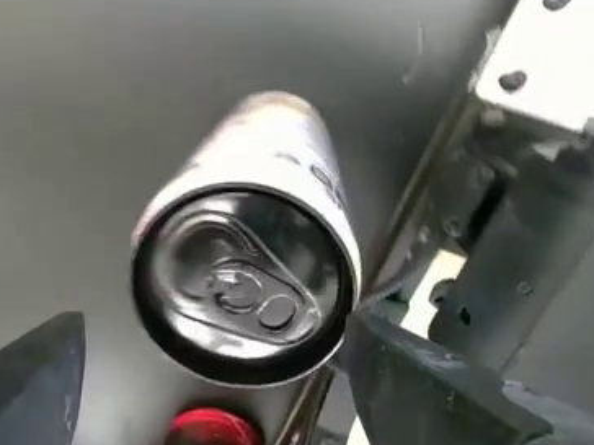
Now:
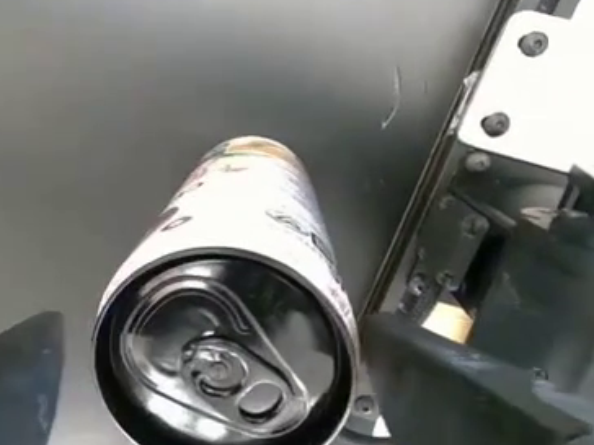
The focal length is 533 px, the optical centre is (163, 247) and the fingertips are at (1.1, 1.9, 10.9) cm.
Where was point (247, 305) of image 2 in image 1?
[258, 235]
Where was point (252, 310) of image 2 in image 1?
[262, 238]
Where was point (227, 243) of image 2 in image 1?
[240, 179]
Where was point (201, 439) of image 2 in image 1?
[224, 352]
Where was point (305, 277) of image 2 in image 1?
[310, 205]
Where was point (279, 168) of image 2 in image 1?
[295, 118]
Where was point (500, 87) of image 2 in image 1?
[520, 41]
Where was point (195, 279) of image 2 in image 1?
[212, 213]
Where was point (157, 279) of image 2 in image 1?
[181, 213]
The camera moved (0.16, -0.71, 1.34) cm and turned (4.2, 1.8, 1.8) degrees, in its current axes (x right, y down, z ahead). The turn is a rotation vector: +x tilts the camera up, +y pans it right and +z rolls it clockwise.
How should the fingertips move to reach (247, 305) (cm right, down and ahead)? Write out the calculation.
Match in image 1: (258, 235)
Lens distortion: small
With the camera's turn undone = (258, 235) rotated by (-4.2, -1.8, -1.8) degrees = (241, 271)
Shift in y = 271 - 305 = -34 px
Pixels from centre = 271 - 247 = 24 px
Depth = (focal length * move down - pixels from centre * move ahead) / shift = (533 * (-0.71) - 24 * 1.34) / (-34) = (-378.43 - 32.16) / (-34) = -410.59 / (-34) = 12.1 cm
Right of the camera = (x - centre x) * depth / focal length = (247 - 163) * 12.1 / 533 = 1.9 cm
Down from the camera = (y - centre y) * depth / focal length = (305 - 247) * 12.1 / 533 = 1.3 cm
Offset = (right, down, depth) - fingertips = (1.9, 1.3, 12.1) - (1.1, 1.9, 10.9) = (0.8, -0.6, 1.2) cm
Between the fingers? maybe
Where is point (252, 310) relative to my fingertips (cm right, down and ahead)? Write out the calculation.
Match in image 1: (262, 238)
Lens distortion: small
With the camera's turn undone = (262, 238) rotated by (-4.2, -1.8, -1.8) degrees = (245, 274)
Shift in y = 274 - 310 = -36 px
Pixels from centre = 274 - 247 = 27 px
Depth = (focal length * move down - pixels from centre * move ahead) / shift = (533 * (-0.71) - 27 * 1.34) / (-36) = (-378.43 - 36.18) / (-36) = -414.61 / (-36) = 11.5 cm
Right of the camera = (x - centre x) * depth / focal length = (252 - 163) * 11.5 / 533 = 1.9 cm
Down from the camera = (y - centre y) * depth / focal length = (310 - 247) * 11.5 / 533 = 1.4 cm
Offset = (right, down, depth) - fingertips = (1.9, 1.4, 11.5) - (1.1, 1.9, 10.9) = (0.8, -0.5, 0.6) cm
Between the fingers? maybe
